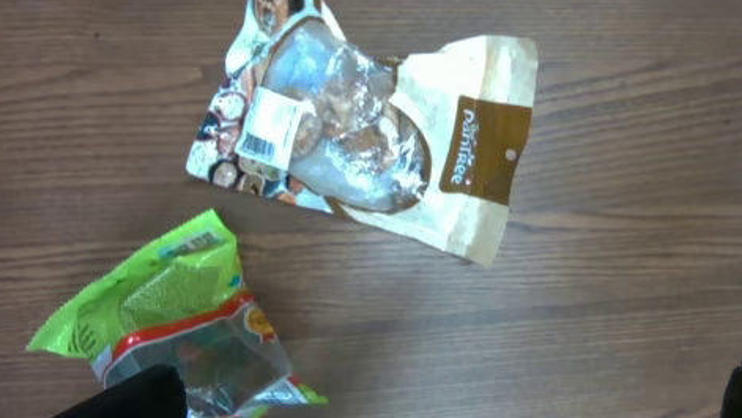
Prompt: Could you work out how far sideways the hand has to go to line up with the white barcode label near (263, 147), in m? Count right as positive.
Response: -0.123

Prompt: hmm, the snack bag near (375, 141)... left of my hand or right?
Response: left

Prompt: Tell me the along-axis distance from the gripper's tips to the white barcode label near (263, 147). Use m.
Response: 0.257

